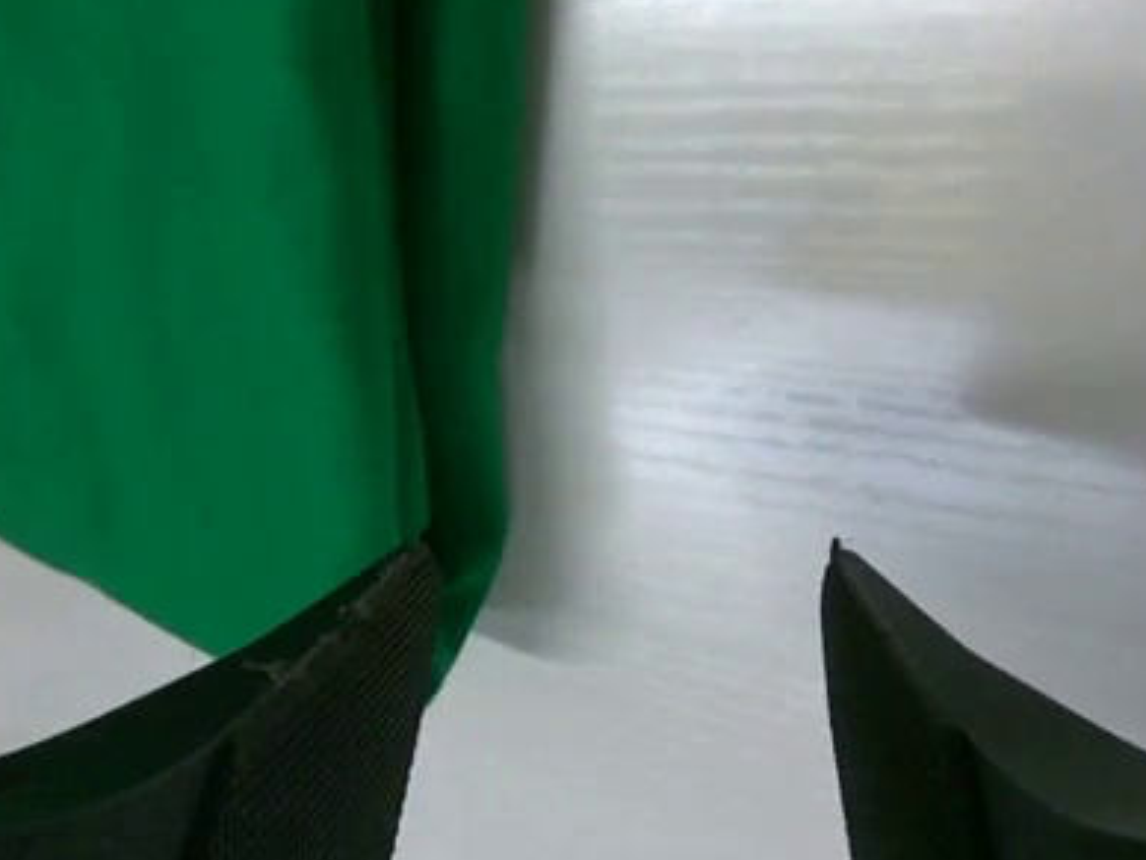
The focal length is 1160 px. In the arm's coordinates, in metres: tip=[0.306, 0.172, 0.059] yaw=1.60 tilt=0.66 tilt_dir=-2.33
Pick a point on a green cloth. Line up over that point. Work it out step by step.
Green cloth: pixel (57, 113)
Spot straight below the gripper: (774, 442)
Gap right in the picture ≈ -0.127 m
Gap up in the picture ≈ 0.046 m
Picture right, in the arm's axes = (cos(yaw), sin(yaw)) = (cos(1.60), sin(1.60)) = (-0.029, 1.000)
Picture up, in the arm's axes = (-sin(yaw), cos(yaw)) = (-1.000, -0.029)
Move = gap right · picture right + gap up · picture up = -0.127 · (-0.029, 1.000) + 0.046 · (-1.000, -0.029) = (-0.042, -0.128) m
Target = tip + move = (0.306, 0.172) + (-0.042, -0.128) = (0.264, 0.044) m
Distance to move = √((-0.042)² + (-0.128)²) = 0.135 m
Lined up to begin with (within 0.02 m)? 0.135 ≥ 0.02, so no
